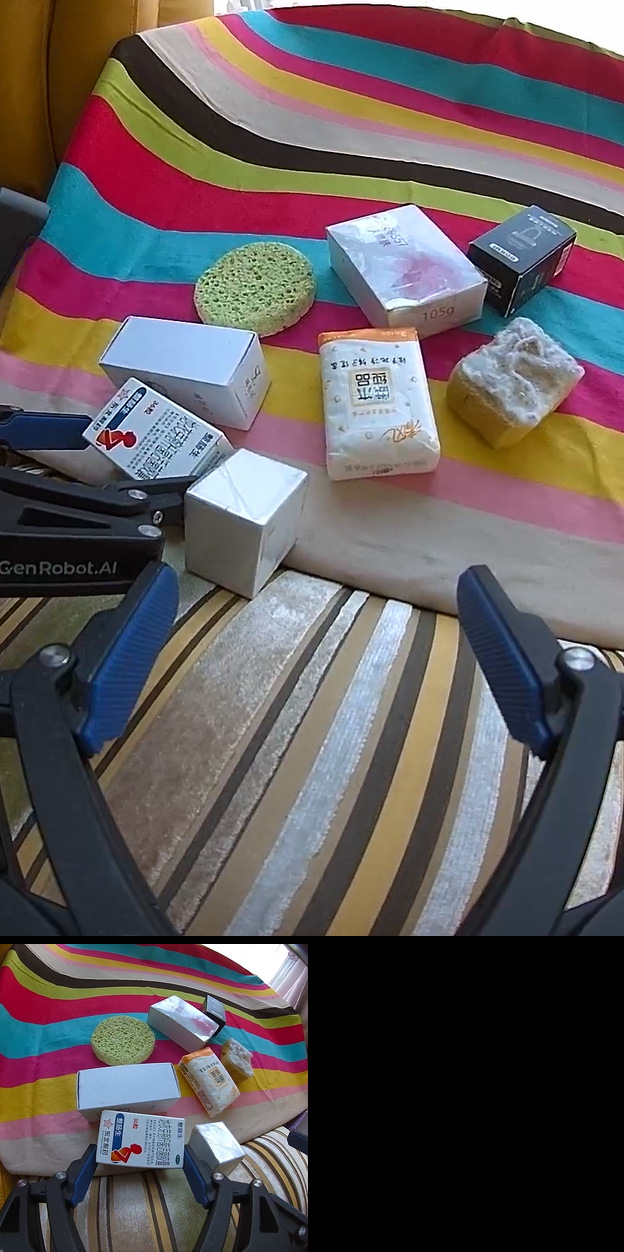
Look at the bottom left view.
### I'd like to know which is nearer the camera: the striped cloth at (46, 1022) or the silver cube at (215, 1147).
the silver cube

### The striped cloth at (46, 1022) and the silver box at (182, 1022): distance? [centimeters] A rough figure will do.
roughly 20 centimeters

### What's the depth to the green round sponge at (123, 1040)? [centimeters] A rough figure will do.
That's 16 centimeters.

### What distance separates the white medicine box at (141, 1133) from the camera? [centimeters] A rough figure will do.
Estimated at 10 centimeters.

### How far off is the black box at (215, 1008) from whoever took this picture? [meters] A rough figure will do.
The camera is 0.20 meters from the black box at (215, 1008).

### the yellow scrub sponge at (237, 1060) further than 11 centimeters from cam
Yes

